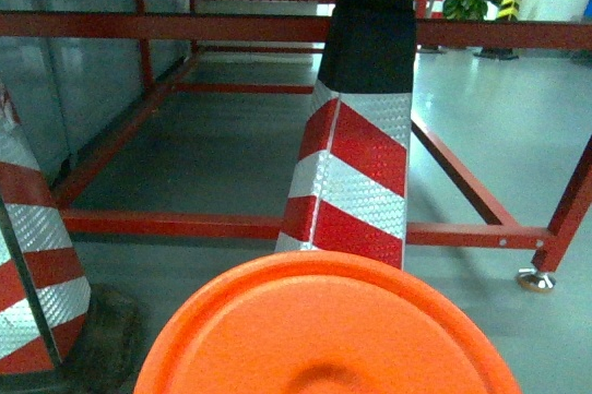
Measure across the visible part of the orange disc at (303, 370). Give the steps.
Real span ≈ 5.4 cm
Endpoints: (141, 370), (509, 370)
Span in pixels = 509 − 141 = 368 px
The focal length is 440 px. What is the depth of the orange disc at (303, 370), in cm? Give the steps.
Depth = focal length × real span ÷ span in pixels = 440 × 5.4 ÷ 368 = 6.5 cm
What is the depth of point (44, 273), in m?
0.643
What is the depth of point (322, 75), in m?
0.567
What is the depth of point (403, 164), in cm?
57.4
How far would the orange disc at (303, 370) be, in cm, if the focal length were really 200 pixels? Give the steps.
Depth = focal length × real span ÷ span in pixels = 200 × 5.4 ÷ 368 = 2.9 cm
